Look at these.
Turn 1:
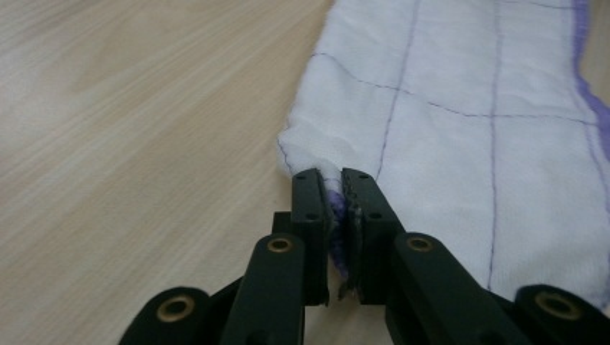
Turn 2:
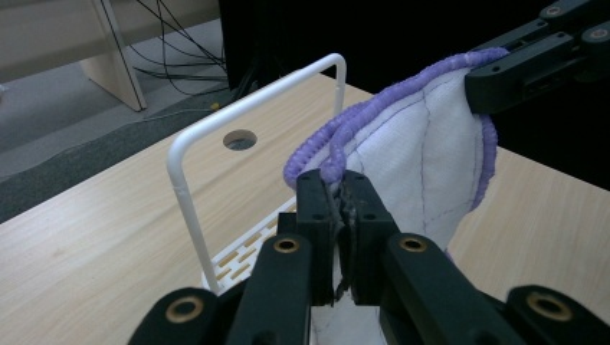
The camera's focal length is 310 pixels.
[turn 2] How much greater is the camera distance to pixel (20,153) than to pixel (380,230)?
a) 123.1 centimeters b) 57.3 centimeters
a
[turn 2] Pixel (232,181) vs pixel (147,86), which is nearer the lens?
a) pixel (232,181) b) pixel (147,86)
a
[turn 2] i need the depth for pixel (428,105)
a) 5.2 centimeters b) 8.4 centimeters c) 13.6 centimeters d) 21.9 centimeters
c
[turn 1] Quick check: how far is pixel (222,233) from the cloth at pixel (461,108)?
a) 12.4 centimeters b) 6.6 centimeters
a
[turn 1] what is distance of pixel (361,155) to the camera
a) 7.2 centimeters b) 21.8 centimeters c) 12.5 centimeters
c
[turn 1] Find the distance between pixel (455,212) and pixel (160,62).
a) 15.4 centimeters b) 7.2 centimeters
a
